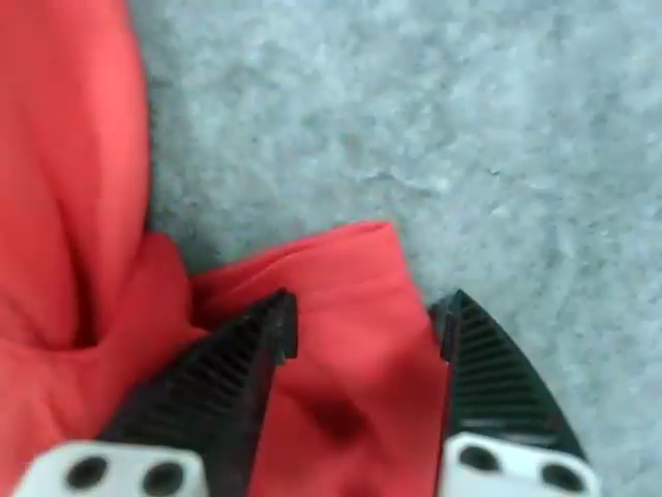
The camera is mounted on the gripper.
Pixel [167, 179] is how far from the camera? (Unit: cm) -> It's 11.4 centimeters away.
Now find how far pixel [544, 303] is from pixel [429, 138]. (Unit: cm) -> 5.5 centimeters
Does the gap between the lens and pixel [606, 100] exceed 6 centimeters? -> yes
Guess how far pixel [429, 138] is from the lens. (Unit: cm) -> It's about 10.7 centimeters away.
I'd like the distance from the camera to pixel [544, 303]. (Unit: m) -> It's roughly 0.124 meters from the lens.
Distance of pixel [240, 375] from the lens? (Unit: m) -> Depth: 0.097 meters.
